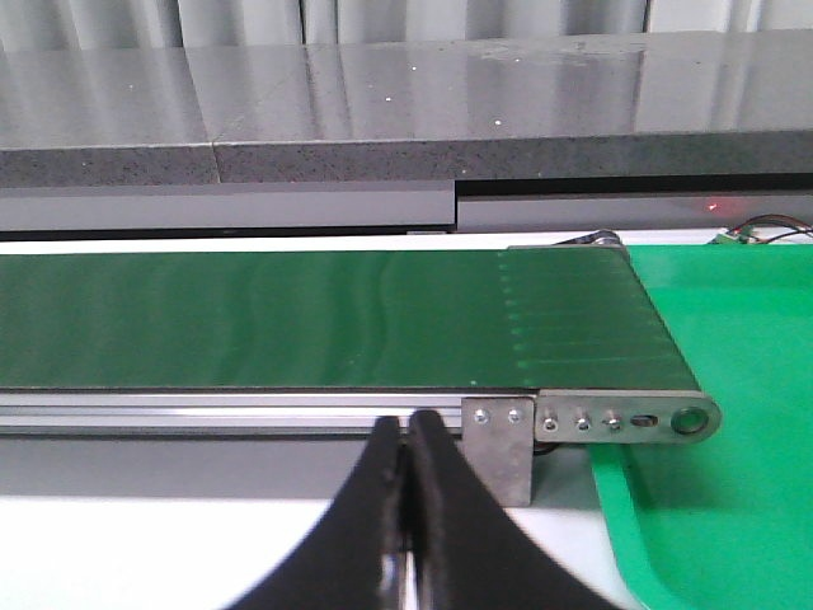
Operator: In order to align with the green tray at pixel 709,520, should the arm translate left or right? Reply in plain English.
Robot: Should be right.
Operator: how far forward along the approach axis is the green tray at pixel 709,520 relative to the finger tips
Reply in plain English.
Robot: Approximately 147 millimeters.
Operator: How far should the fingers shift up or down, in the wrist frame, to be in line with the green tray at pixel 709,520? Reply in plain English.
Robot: 138 millimeters down in the tool frame.
